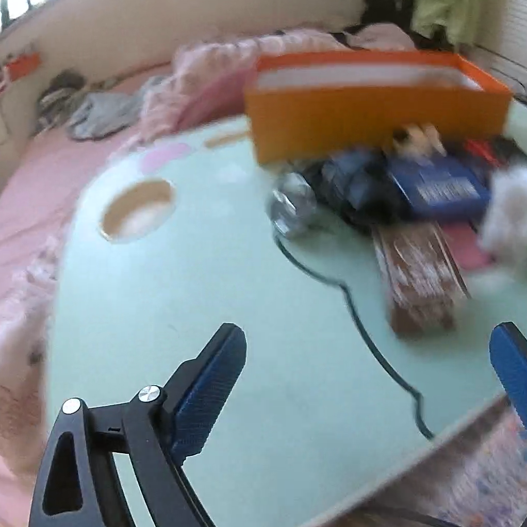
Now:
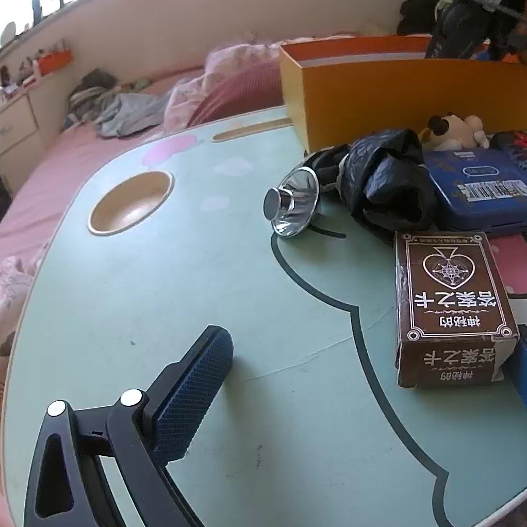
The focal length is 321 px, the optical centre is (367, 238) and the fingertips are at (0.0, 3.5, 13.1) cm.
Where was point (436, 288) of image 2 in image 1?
[409, 268]
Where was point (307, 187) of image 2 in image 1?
[302, 195]
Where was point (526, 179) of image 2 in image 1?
[474, 181]
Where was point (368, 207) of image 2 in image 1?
[352, 212]
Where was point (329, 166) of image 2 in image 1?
[315, 175]
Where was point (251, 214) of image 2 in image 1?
[255, 215]
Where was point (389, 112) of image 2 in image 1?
[357, 124]
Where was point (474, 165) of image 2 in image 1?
[431, 171]
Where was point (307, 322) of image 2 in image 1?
[310, 299]
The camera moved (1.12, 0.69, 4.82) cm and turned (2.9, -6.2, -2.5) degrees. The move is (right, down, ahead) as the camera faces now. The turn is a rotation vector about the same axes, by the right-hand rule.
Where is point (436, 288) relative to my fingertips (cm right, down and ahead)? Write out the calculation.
Same point in image 1: (409, 268)
Lens distortion: small
With the camera's turn undone = (409, 268) rotated by (-2.9, 6.2, 2.5) degrees = (444, 288)
Disparity in x = 444 - 436 = 8 px, too small to triangulate
Depth ~ 10.7 cm
Right of the camera = (x - centre x) * depth / focal length = (436 - 367) * 10.7 / 321 = 2.3 cm
Down from the camera = (y - centre y) * depth / focal length = (288 - 238) * 10.7 / 321 = 1.7 cm
Offset = (right, down, depth) - fingertips = (2.3, 1.7, 10.7) - (0.0, 3.5, 13.1) = (2.3, -1.8, -2.4) cm
Between the fingers? no
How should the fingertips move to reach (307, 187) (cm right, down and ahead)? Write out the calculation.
Same point in image 1: (302, 195)
Lens distortion: small
With the camera's turn undone = (302, 195) rotated by (-2.9, 6.2, 2.5) degrees = (339, 210)
Disparity in x = 339 - 307 = 32 px
Pixels from centre = 339 - 367 = -28 px
Depth = (focal length * move right - pixels from centre * move ahead) / disparity = (321 * 1.12 - (-28) * 4.82) / 32 = (359.52 - (-134.96)) / 32 = 494.48 / 32 = 15.5 cm
Right of the camera = (x - centre x) * depth / focal length = (307 - 367) * 15.5 / 321 = -2.9 cm
Down from the camera = (y - centre y) * depth / focal length = (187 - 238) * 15.5 / 321 = -2.5 cm
Offset = (right, down, depth) - fingertips = (-2.9, -2.5, 15.5) - (0.0, 3.5, 13.1) = (-2.9, -6.0, 2.4) cm
Between the fingers? no
